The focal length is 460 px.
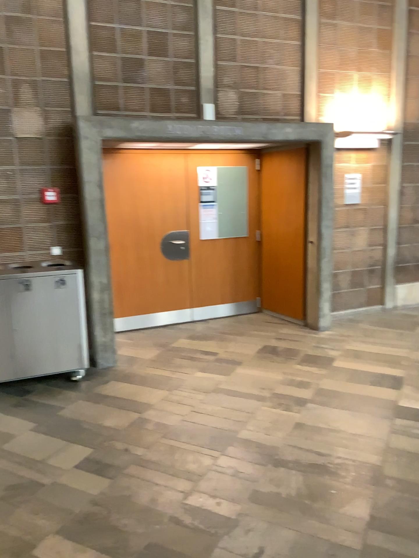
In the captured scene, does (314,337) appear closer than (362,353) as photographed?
No

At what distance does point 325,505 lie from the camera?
2.38m

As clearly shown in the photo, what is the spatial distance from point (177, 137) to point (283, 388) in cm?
246

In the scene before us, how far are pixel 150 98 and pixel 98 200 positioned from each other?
3.85 feet

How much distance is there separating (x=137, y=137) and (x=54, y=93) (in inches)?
32.1

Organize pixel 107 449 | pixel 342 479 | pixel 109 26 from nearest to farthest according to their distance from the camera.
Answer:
pixel 342 479
pixel 107 449
pixel 109 26

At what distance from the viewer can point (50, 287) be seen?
3.82 meters

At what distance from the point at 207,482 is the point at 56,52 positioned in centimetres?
371

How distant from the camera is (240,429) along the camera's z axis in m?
3.15

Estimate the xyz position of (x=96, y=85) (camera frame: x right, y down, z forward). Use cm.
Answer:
(-103, -172, 423)

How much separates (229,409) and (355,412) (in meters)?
0.91

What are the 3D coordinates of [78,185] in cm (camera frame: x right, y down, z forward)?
(-121, -82, 432)

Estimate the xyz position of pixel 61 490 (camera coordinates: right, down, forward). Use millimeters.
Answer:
(-815, 1203, 2557)

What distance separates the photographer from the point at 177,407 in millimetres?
3498

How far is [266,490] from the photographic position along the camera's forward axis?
8.23ft

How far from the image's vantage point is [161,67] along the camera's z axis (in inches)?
175

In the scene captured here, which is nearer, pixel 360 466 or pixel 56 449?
pixel 360 466

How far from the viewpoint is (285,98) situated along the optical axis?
4918mm

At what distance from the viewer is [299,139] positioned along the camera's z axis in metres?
4.82

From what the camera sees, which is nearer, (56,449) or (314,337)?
(56,449)

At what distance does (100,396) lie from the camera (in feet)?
12.2

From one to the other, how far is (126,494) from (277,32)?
4.50 meters

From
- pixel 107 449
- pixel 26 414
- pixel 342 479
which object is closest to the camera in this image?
pixel 342 479
